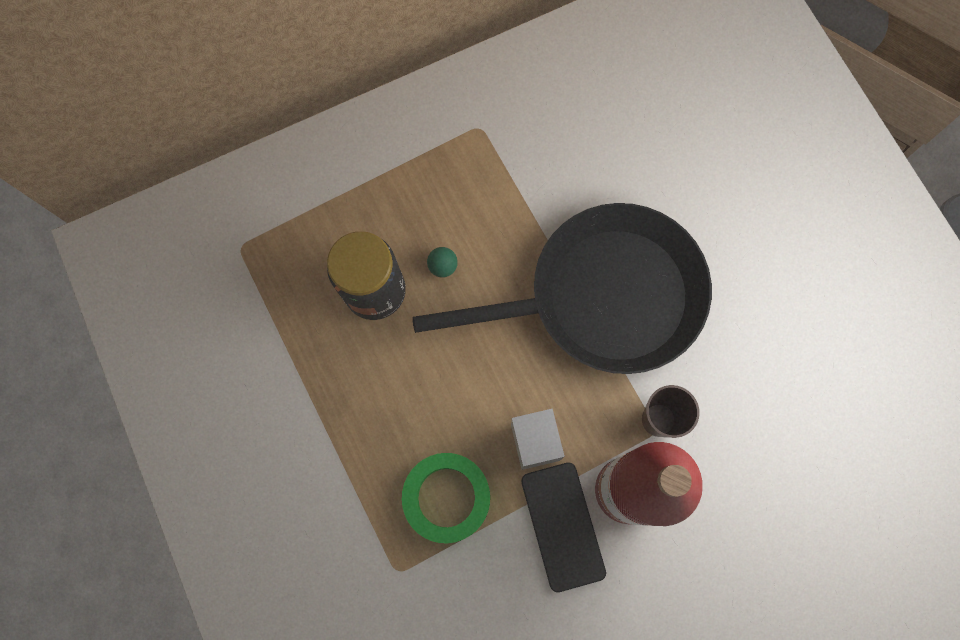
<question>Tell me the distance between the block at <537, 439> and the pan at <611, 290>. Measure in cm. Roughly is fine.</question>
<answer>25</answer>
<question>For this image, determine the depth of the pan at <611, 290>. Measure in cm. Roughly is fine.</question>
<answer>117</answer>
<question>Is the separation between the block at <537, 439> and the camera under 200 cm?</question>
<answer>yes</answer>
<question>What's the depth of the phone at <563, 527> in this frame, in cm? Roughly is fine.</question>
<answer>109</answer>
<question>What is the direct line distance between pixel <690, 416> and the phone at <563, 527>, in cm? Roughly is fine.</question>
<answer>22</answer>
